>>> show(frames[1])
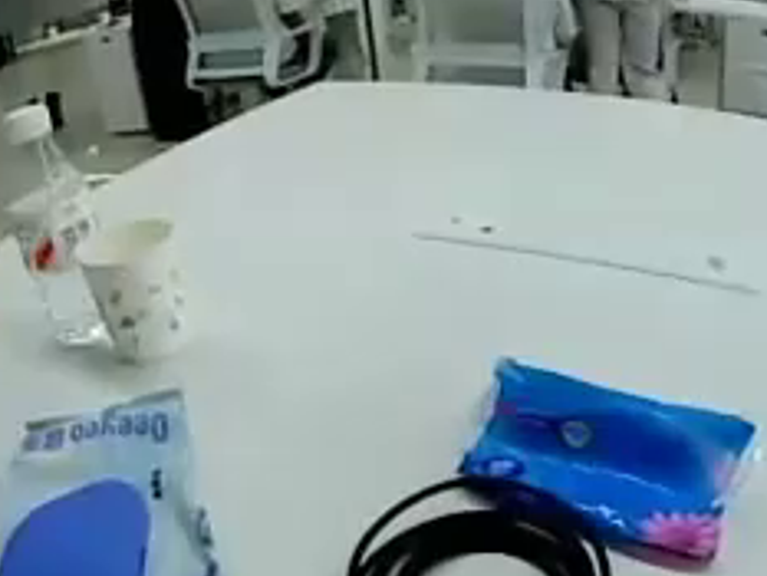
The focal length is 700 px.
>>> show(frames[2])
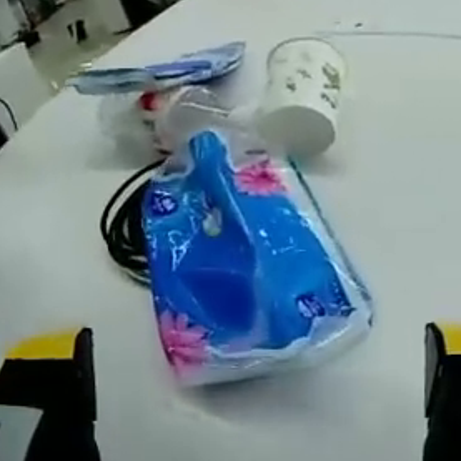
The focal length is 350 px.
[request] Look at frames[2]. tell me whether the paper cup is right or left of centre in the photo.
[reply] right
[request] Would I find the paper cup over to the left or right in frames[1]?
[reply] left
